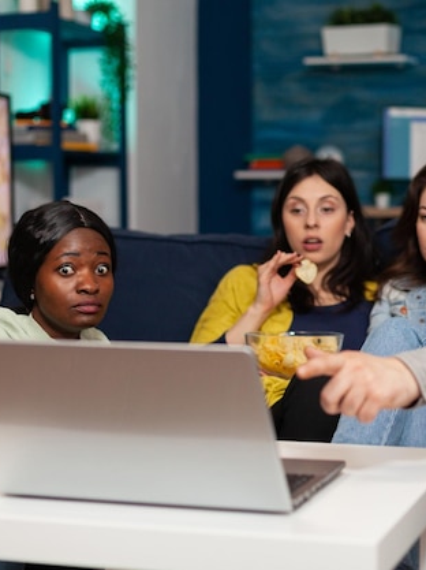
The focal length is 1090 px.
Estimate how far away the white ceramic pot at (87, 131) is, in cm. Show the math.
Opposite edges: (95, 119), (95, 145)
Actual size ≈ 11.4 cm
Size in pixels = 145 - 119 = 26 px
Distance = focal length · actual size / size in pixels = 1090 · 11.4 / 26 = 477.9 cm
